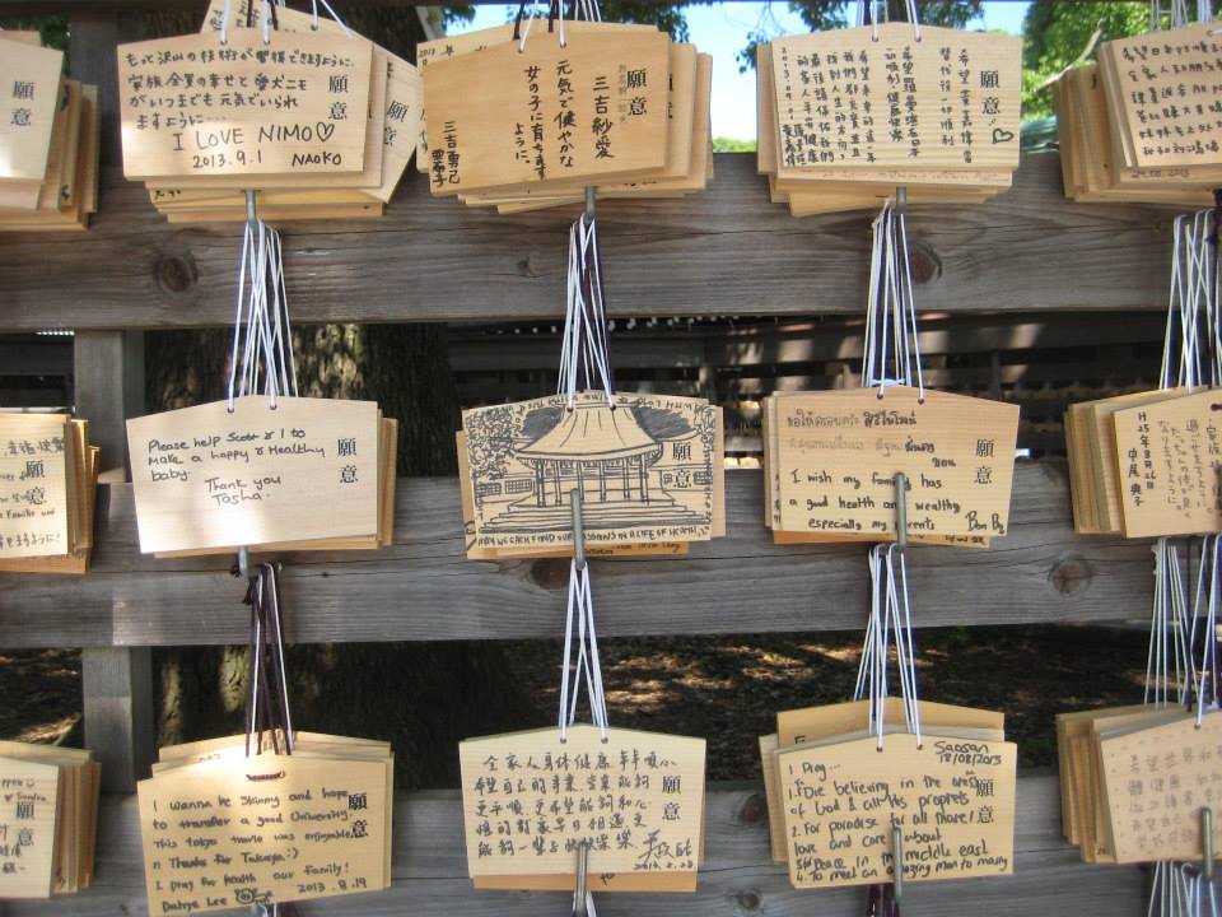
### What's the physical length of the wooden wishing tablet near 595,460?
Looks like 148 mm.

